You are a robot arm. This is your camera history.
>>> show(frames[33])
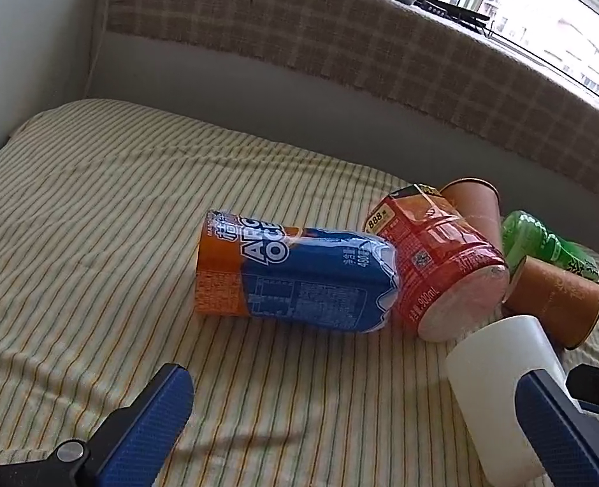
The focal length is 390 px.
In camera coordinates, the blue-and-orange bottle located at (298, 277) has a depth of 21.9 centimetres.
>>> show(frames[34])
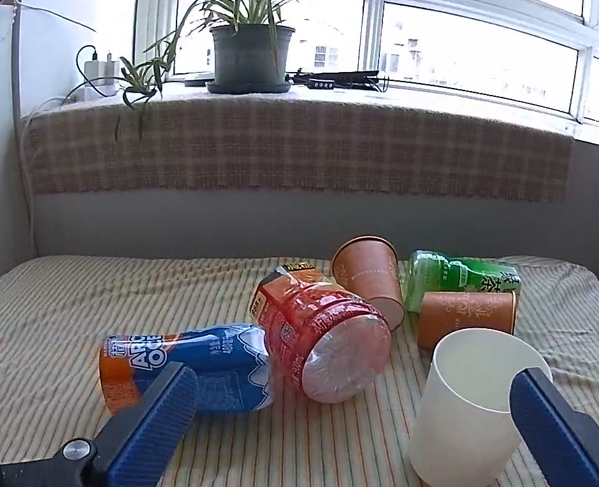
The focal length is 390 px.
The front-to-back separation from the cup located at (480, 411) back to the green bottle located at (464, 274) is 19.6 centimetres.
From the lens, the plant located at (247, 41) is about 56.0 centimetres away.
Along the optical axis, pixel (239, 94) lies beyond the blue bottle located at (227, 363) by 34.4 centimetres.
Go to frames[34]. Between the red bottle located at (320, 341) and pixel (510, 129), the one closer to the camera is the red bottle located at (320, 341).
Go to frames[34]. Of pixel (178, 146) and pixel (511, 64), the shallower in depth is pixel (178, 146).
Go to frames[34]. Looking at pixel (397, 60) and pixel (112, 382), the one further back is pixel (397, 60).
